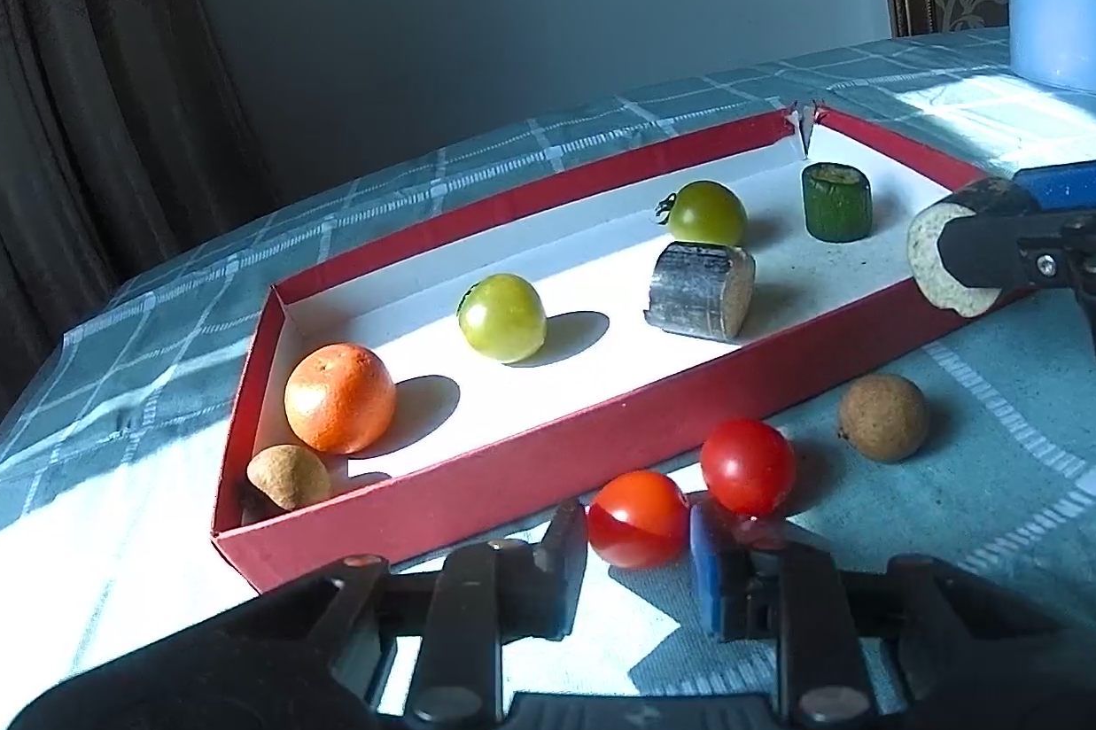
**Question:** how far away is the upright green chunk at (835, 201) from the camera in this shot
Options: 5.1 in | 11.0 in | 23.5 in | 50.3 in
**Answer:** 11.0 in

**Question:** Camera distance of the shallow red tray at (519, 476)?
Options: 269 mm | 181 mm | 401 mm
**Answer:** 181 mm

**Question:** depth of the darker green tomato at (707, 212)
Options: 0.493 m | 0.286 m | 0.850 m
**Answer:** 0.286 m

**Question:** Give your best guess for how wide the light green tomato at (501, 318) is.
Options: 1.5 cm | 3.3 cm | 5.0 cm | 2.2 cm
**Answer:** 3.3 cm

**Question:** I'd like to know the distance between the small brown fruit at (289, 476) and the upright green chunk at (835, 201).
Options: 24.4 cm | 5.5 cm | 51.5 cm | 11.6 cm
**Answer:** 24.4 cm

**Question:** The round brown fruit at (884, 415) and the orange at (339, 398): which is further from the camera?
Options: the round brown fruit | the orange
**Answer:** the orange

